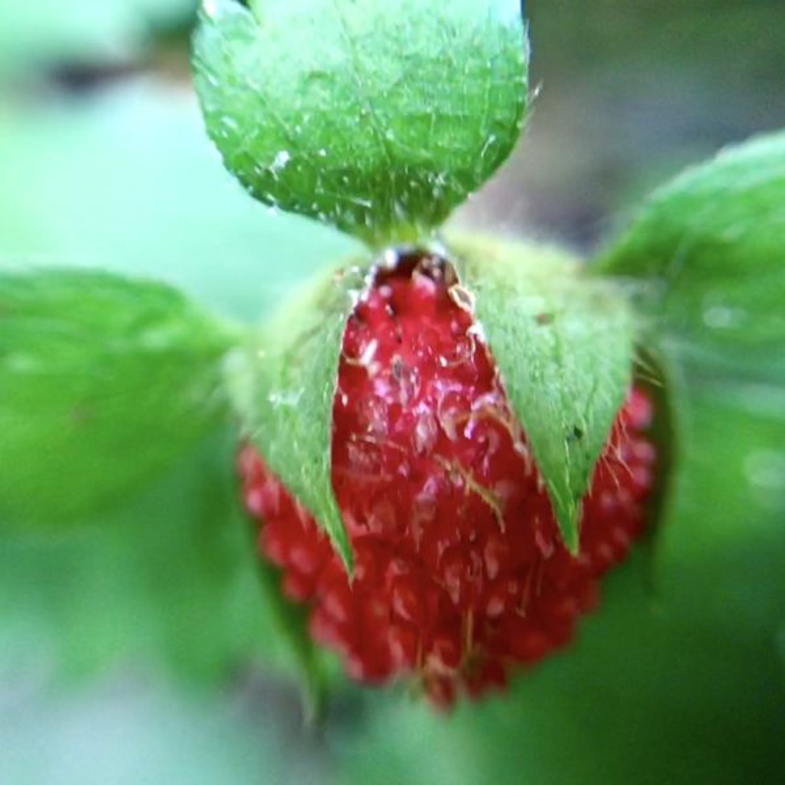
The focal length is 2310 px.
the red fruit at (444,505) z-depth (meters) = 0.064
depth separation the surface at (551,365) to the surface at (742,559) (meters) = 0.024
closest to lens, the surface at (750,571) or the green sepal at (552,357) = green sepal at (552,357)
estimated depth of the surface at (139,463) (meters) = 0.080
